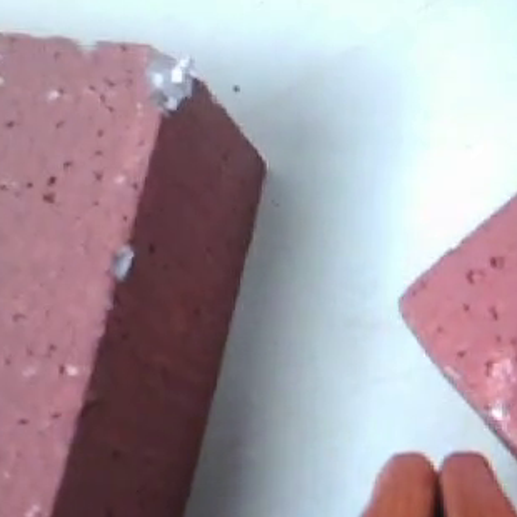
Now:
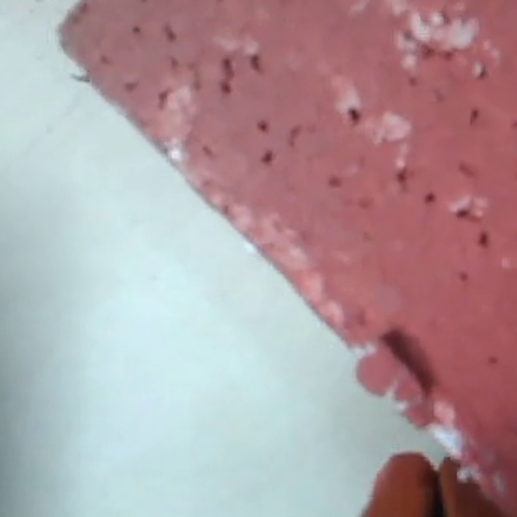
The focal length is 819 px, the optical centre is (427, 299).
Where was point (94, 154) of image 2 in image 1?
[436, 46]
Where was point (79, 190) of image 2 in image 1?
[419, 71]
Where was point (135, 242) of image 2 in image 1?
[459, 118]
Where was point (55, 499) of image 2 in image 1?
[362, 298]
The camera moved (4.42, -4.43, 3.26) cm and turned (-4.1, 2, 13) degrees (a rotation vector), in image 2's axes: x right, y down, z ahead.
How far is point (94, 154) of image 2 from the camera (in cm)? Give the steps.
In image 1: (436, 46)
Lens distortion: small
Corrected for the turn = (436, 46) rotated by (4.1, -2, -13) degrees = (342, -12)
Shift in x = 342 - 94 = 248 px
Pixels from centre = 342 - 427 = -85 px
Depth = (focal length * move right - pixels from centre * move ahead) / shift = (819 * 4.42 - (-85) * 3.26) / 248 = (3619.98 - (-277.1)) / 248 = 3897.08 / 248 = 15.7 cm
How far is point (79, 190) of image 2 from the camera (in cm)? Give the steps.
In image 1: (419, 71)
Lens distortion: small
Corrected for the turn = (419, 71) rotated by (4.1, -2, -13) degrees = (331, 18)
Shift in x = 331 - 79 = 252 px
Pixels from centre = 331 - 427 = -96 px
Depth = (focal length * move right - pixels from centre * move ahead) / shift = (819 * 4.42 - (-96) * 3.26) / 252 = (3619.98 - (-312.96)) / 252 = 3932.94 / 252 = 15.6 cm
